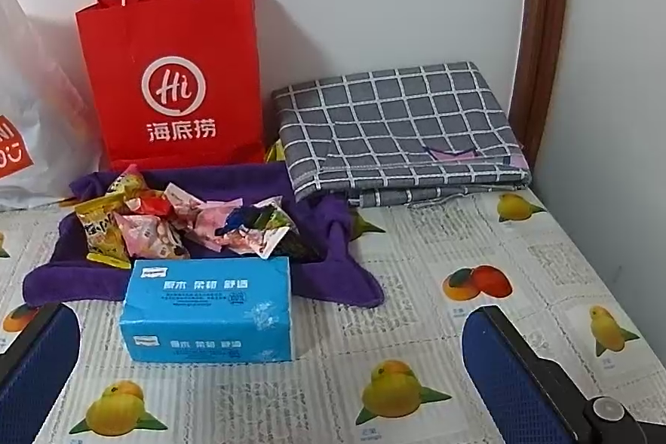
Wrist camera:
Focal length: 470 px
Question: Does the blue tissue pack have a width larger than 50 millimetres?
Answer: Yes

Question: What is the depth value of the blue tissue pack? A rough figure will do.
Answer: 395 millimetres

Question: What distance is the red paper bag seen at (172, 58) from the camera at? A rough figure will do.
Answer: 573 millimetres

